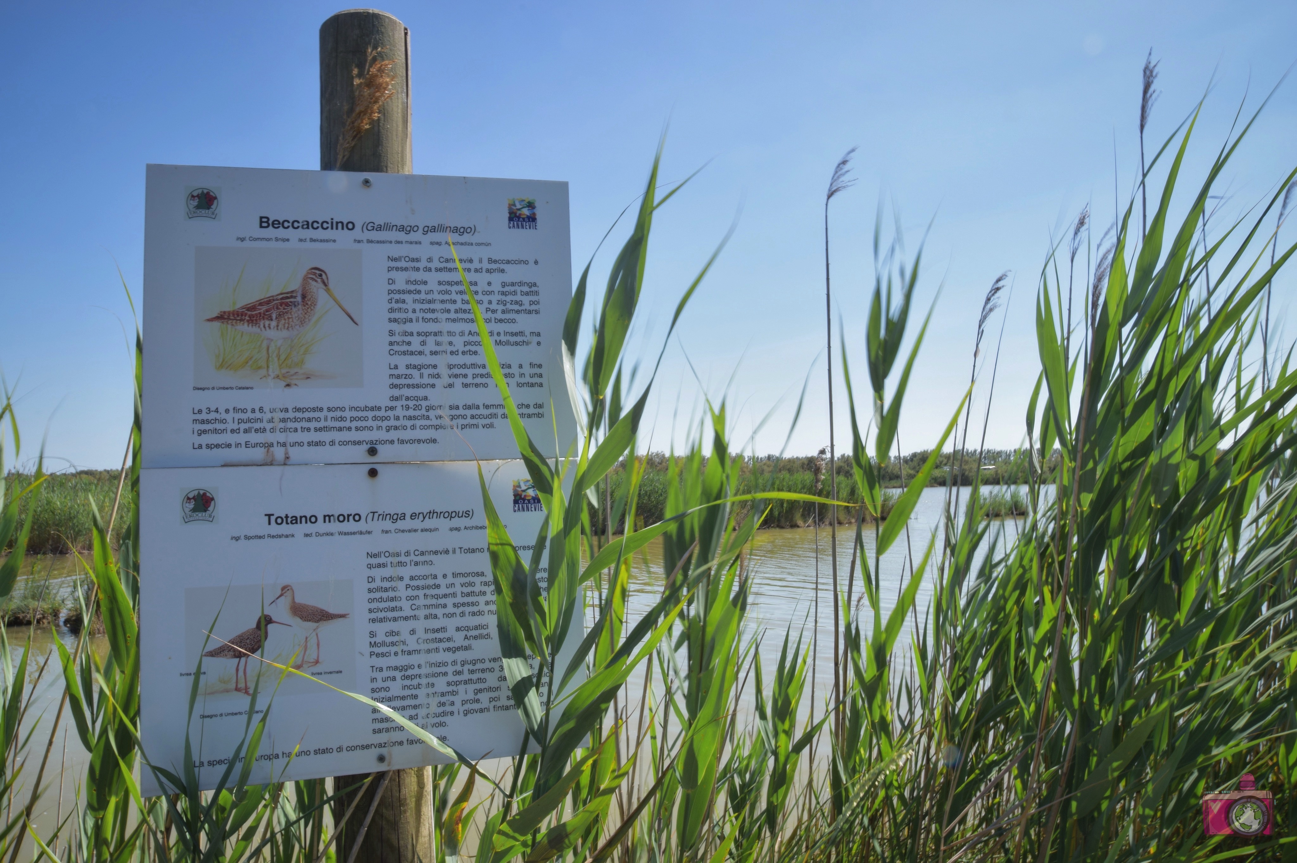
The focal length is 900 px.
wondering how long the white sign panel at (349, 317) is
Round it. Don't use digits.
Forty-one centimetres
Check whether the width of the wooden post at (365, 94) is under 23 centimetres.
Yes
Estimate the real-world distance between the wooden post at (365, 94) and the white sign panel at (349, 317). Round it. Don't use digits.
Twenty-three centimetres
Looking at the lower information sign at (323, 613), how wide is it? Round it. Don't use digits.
Thirty-eight centimetres
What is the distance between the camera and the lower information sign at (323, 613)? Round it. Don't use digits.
Eighty-three centimetres
